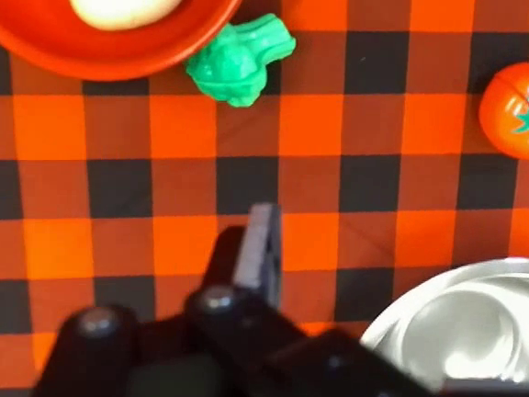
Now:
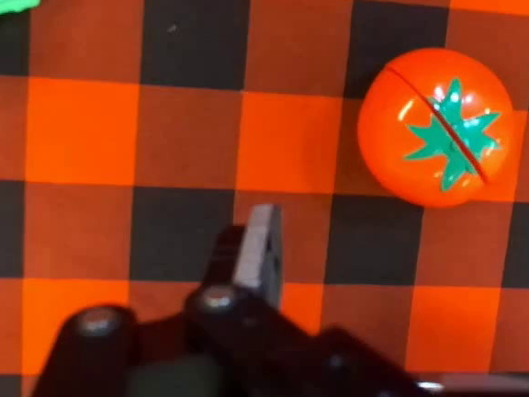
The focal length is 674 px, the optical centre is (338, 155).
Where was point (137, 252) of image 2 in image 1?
[343, 195]
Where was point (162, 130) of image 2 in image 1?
[357, 120]
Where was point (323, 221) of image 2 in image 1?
[455, 170]
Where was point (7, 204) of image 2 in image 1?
[270, 170]
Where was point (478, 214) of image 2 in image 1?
out of view
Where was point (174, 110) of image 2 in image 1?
[364, 108]
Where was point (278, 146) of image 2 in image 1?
[427, 126]
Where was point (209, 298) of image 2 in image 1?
on the gripper
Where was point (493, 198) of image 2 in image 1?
out of view
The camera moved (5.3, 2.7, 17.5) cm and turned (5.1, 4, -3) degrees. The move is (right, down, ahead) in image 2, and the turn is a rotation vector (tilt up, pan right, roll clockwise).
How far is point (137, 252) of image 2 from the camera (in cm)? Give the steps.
Same point in image 1: (343, 195)
Lens distortion: small
Without the rotation = (343, 195) rotated by (-5.1, -4, 3) degrees = (292, 255)
Parallax in x = 292 − 137 = 155 px
Pixels from centre = 292 − 338 = -46 px
Depth = (focal length × move right − pixels from centre × move ahead) ÷ parallax = (674 × 5.3 − (-46) × 17.5) ÷ 155 = (3572.2 − (-805)) ÷ 155 = 4377.2 ÷ 155 = 28.2 cm
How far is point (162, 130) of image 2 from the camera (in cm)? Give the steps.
Same point in image 1: (357, 120)
Lens distortion: small
Without the rotation = (357, 120) rotated by (-5.1, -4, 3) degrees = (310, 180)
Parallax in x = 310 − 162 = 148 px
Pixels from centre = 310 − 338 = -28 px
Depth = (focal length × move right − pixels from centre × move ahead) ÷ parallax = (674 × 5.3 − (-28) × 17.5) ÷ 148 = (3572.2 − (-490)) ÷ 148 = 4062.2 ÷ 148 = 27.4 cm
